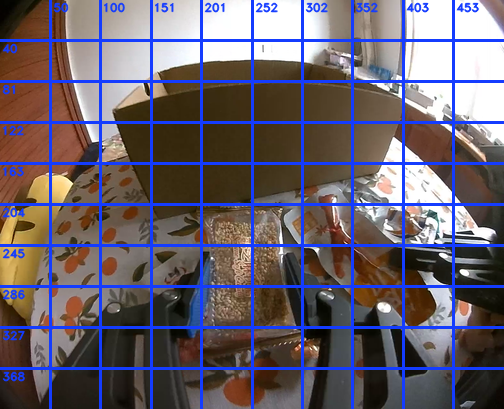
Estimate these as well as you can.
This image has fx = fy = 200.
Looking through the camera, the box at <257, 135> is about 6.0 inches away.
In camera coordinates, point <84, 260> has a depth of 5.8 inches.
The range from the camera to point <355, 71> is 51.9 inches.
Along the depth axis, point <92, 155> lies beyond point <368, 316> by 24.5 inches.
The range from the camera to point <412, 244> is 4.8 inches.
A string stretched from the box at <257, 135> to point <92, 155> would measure 37.4 inches.
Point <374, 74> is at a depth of 49.3 inches.
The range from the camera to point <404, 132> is 40.8 inches.
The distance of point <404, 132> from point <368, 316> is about 60.7 inches.
